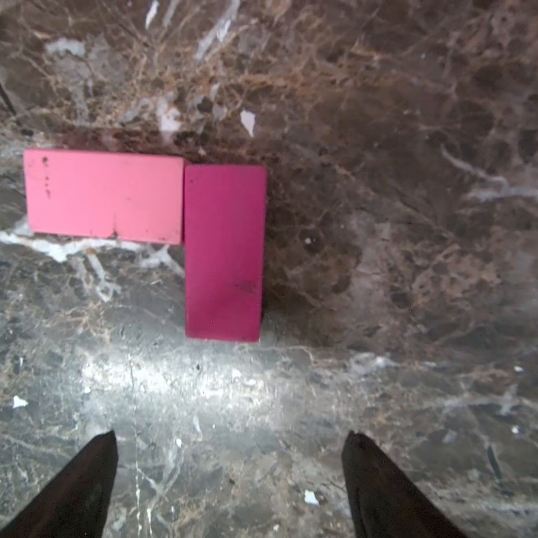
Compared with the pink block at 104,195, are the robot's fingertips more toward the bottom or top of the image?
The robot's fingertips are nearer the bottom of the image than the pink block at 104,195.
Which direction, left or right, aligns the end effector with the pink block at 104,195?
Left, that's it.
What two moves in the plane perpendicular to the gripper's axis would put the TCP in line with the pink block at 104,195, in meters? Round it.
Shift 0.05 m to the left and 0.06 m up.
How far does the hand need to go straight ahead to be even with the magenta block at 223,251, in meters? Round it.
0.04 m from the fingertips.
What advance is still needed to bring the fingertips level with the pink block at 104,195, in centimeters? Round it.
Looks like 5 cm.
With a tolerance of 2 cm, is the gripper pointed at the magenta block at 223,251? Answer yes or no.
No
